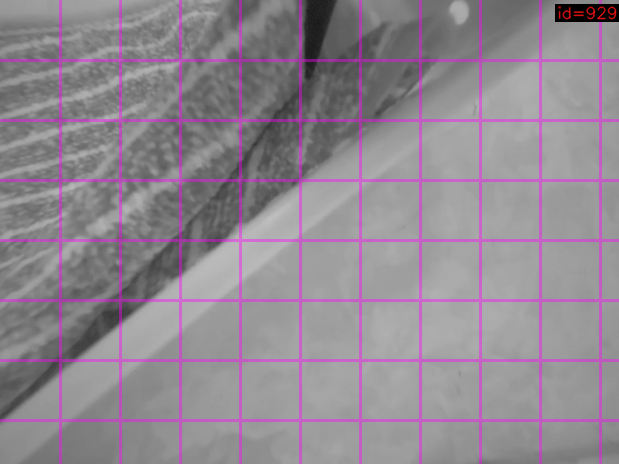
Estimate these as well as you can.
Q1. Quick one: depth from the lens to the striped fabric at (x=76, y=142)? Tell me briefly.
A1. The depth is 98 millimetres.

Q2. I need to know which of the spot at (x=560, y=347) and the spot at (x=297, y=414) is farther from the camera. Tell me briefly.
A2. Probably the spot at (x=560, y=347).

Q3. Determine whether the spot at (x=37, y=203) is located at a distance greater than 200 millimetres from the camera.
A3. no

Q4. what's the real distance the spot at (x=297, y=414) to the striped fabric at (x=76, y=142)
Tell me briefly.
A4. 142 millimetres or so.

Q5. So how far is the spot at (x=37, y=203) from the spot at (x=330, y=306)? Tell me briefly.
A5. Roughly 123 millimetres.

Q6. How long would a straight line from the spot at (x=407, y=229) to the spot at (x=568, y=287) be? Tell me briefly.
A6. I'd say 98 millimetres.

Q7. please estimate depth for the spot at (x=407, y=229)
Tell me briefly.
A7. It's 127 millimetres away.

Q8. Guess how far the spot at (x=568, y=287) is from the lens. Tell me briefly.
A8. The depth is 143 millimetres.

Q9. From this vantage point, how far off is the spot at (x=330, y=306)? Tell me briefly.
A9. About 123 millimetres.

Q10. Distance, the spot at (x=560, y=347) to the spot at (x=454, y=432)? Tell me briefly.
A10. About 73 millimetres, straight-line.

